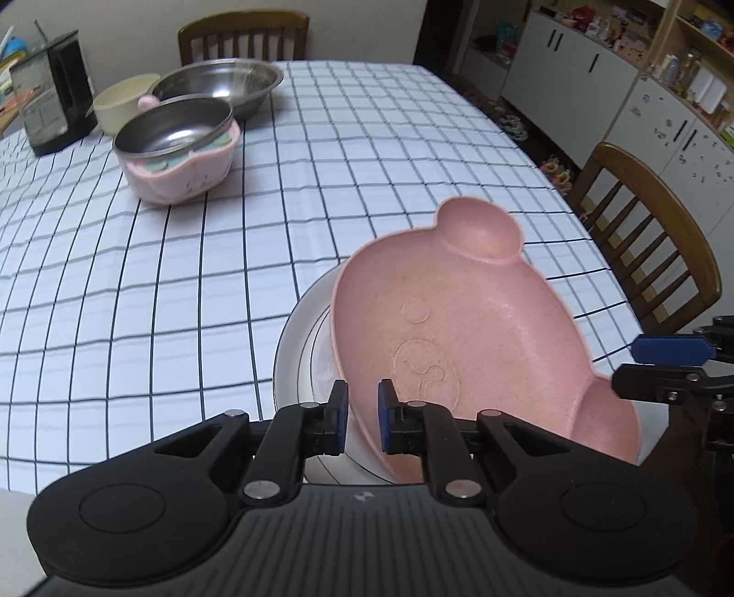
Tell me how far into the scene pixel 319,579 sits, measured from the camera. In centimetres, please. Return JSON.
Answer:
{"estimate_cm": 3.9}
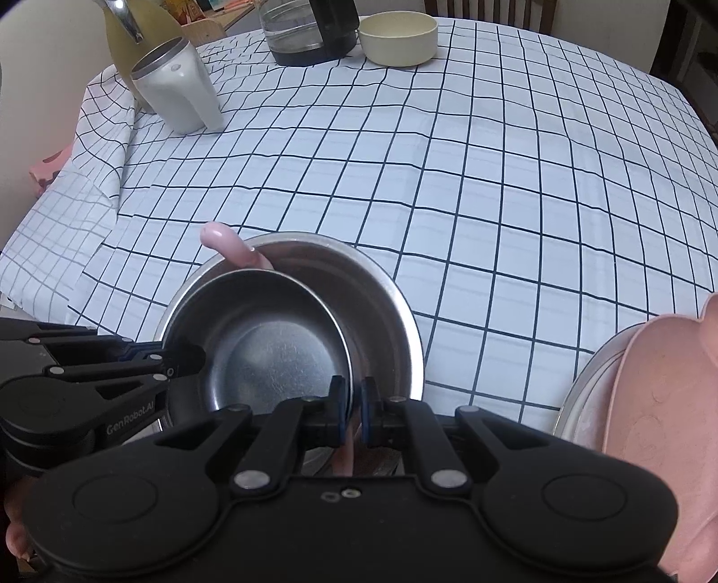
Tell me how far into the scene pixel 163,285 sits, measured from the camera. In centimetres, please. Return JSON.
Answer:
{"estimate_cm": 29.8}
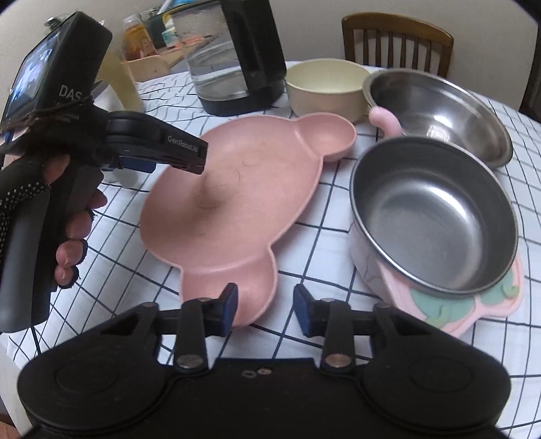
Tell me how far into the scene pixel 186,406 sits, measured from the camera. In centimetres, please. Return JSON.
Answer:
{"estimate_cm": 4.1}
